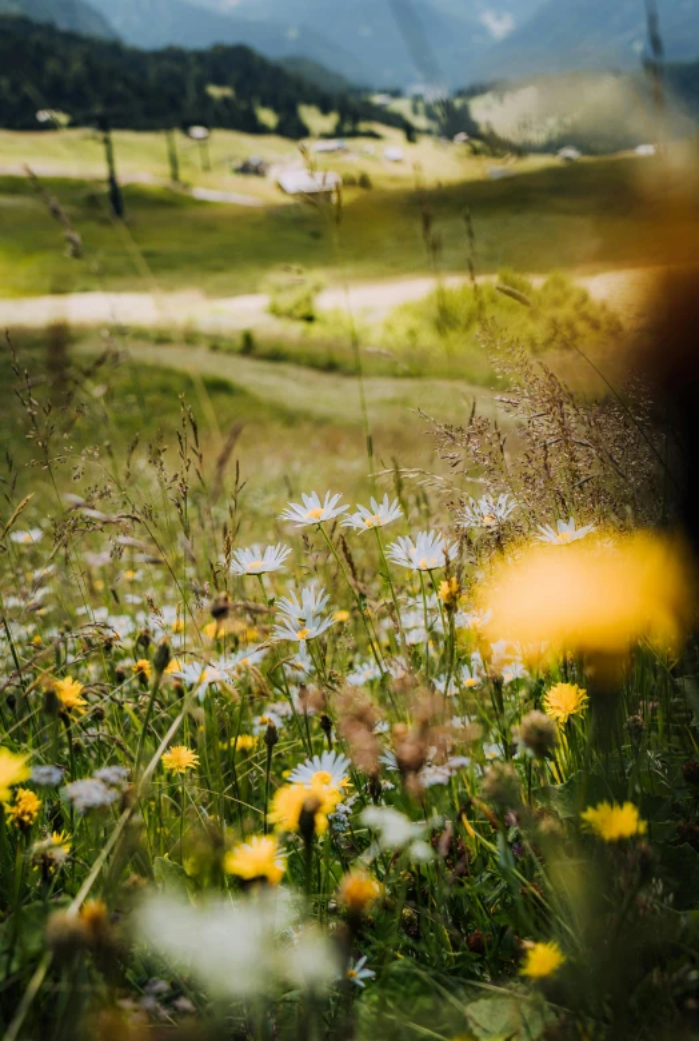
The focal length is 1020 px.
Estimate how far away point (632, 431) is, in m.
0.657
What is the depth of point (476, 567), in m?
0.665
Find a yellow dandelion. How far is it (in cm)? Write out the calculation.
Position in the image: (302, 802)
Opposite edges: (270, 813), (342, 797)
Size in the image = √((342 - 270)² + (813 - 797)²) = 74 px
Actual size ≈ 3.5 cm
Distance = focal length · actual size / size in the image = 1020 · 3.5 / 74 = 48.2 cm
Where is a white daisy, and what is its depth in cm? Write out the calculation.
Position in the image: (422, 551)
Opposite edges: (387, 554), (455, 549)
Size in the image = √((455 - 387)² + (554 - 549)²) = 68 px
Actual size ≈ 4.3 cm
Distance = focal length · actual size / size in the image = 1020 · 4.3 / 68 = 64.5 cm
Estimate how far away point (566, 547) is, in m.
0.615
